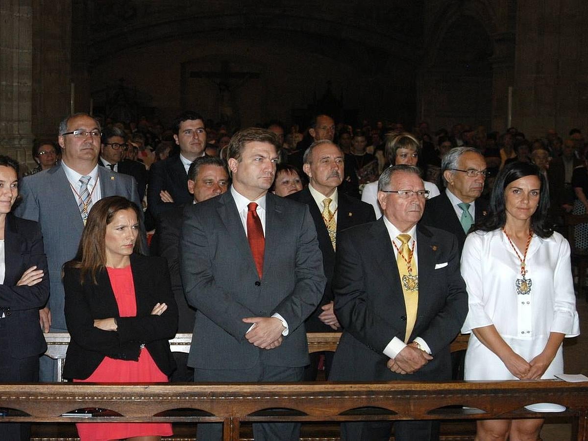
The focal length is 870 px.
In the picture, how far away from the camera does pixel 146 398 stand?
344 cm

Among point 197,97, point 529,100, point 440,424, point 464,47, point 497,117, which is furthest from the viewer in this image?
point 197,97

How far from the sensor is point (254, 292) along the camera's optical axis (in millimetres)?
3851

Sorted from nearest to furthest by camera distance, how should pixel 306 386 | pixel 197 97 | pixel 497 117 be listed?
pixel 306 386 < pixel 497 117 < pixel 197 97

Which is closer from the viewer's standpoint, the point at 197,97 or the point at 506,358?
the point at 506,358

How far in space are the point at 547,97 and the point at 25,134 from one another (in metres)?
8.95

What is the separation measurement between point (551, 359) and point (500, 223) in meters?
0.67

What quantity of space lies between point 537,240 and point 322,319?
137cm

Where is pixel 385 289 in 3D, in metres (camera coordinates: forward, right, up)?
(3.95, 0.42, -0.31)

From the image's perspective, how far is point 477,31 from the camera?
2372cm

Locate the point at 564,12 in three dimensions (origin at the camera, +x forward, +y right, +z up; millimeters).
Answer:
(14506, 4526, 3477)

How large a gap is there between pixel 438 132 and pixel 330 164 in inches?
509

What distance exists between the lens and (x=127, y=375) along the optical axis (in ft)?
12.6

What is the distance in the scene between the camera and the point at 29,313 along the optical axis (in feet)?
13.3

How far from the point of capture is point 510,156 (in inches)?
499

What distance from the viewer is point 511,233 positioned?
4.12 m

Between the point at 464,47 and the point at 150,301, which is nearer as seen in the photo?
the point at 150,301

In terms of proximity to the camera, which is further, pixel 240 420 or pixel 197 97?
pixel 197 97

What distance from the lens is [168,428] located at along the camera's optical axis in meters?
3.87

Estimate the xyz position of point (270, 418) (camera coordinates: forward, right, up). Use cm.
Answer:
(352, -10, -81)

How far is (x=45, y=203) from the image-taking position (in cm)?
462

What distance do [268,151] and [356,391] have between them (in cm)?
115

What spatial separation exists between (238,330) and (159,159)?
23.3 ft
